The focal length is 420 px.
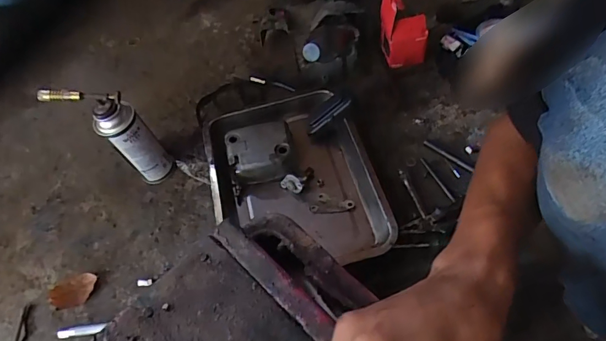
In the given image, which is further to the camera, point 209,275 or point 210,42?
point 210,42

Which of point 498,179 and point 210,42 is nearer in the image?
point 498,179

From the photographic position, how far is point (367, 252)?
59.5 cm

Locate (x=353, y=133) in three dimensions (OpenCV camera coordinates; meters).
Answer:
(0.090, -0.066, 0.752)

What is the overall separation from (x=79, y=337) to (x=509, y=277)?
632mm

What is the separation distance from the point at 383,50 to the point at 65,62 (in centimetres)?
75.5

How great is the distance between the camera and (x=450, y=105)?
79.6 cm

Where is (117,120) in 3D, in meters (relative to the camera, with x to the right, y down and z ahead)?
(-0.289, -0.079, 0.658)

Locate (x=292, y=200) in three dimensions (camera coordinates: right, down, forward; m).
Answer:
(-0.018, 0.050, 0.717)

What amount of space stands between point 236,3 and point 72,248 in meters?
0.637

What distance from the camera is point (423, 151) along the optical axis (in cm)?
74.8

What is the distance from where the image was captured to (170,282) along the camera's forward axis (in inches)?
14.55

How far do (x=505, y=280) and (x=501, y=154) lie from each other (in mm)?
153

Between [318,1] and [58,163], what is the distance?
0.642m

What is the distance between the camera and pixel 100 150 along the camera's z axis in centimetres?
88.7

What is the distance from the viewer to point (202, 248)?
15.00 inches

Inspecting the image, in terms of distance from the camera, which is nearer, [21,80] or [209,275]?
[209,275]

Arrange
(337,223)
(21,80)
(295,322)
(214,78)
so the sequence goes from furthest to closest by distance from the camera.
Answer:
(21,80) → (214,78) → (337,223) → (295,322)

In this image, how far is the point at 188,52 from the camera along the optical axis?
0.990m

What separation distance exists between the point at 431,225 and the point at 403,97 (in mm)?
280

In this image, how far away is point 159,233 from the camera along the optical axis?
73.9cm

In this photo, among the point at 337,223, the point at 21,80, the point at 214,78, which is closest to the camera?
the point at 337,223

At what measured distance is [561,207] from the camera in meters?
0.252
